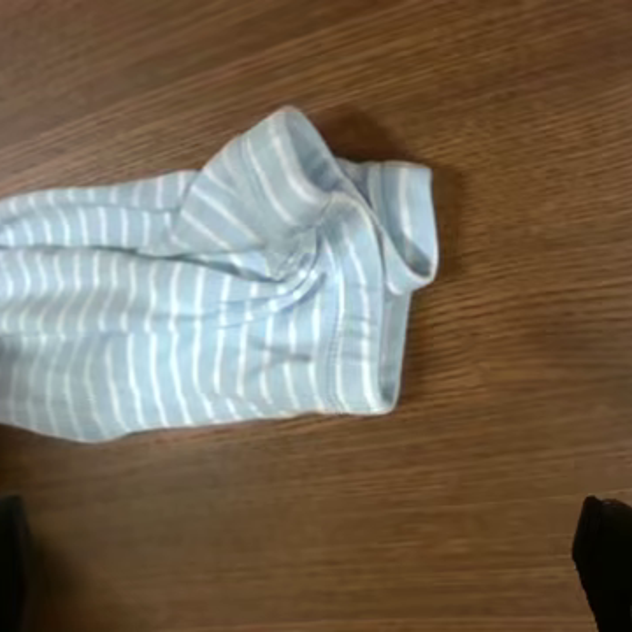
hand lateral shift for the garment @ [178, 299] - Left by 5.6 cm
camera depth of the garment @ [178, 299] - 22.8 cm
